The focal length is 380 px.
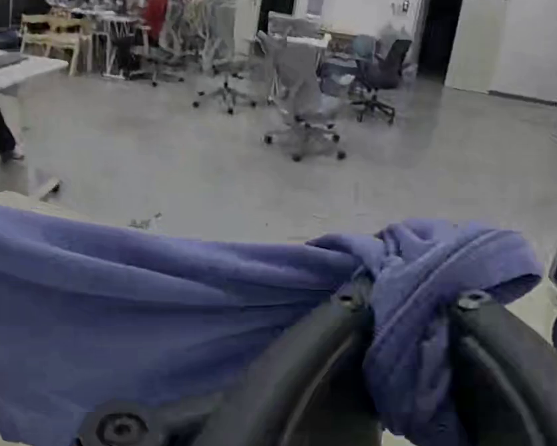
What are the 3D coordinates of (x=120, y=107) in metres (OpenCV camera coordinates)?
(-1.625, -1.002, 3.560)

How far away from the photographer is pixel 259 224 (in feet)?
7.170

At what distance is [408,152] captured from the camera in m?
3.295

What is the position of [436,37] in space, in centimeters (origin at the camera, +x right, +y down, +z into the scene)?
(279.6, -337.9, 590.2)

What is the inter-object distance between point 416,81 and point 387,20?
4.113 ft

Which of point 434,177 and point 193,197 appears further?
point 434,177

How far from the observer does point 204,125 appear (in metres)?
3.365

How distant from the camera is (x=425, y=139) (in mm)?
3625

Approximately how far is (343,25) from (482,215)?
189.15 inches

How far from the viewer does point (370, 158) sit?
309.5 cm

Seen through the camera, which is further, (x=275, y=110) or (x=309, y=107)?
(x=275, y=110)

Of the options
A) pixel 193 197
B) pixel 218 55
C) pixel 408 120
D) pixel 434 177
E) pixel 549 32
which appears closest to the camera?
pixel 193 197

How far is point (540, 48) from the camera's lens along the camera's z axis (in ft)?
17.460

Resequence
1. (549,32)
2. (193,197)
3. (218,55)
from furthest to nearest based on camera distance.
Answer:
(549,32), (218,55), (193,197)

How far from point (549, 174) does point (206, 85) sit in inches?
160.72

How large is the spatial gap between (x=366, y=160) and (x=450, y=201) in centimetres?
81.1

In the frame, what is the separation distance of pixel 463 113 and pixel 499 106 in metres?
1.389

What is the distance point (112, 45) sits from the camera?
428.7cm

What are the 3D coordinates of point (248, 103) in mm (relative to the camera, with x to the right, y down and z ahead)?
(-357, -1257, 4028)

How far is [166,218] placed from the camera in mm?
2127

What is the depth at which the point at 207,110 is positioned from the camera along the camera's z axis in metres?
3.700

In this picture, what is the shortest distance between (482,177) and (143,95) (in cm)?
356.6
